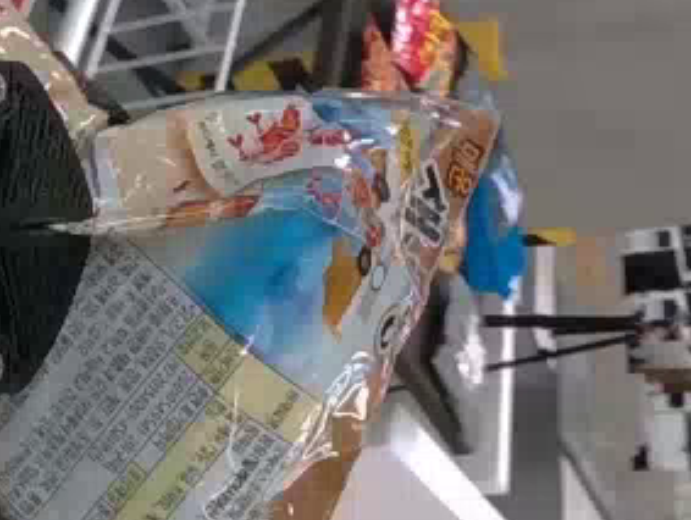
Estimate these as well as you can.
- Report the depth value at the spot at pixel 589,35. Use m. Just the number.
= 1.9
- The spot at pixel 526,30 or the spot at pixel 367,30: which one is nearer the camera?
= spot at pixel 367,30
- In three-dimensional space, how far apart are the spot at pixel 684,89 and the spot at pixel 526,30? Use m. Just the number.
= 0.4
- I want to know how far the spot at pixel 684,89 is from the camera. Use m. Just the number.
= 2.0
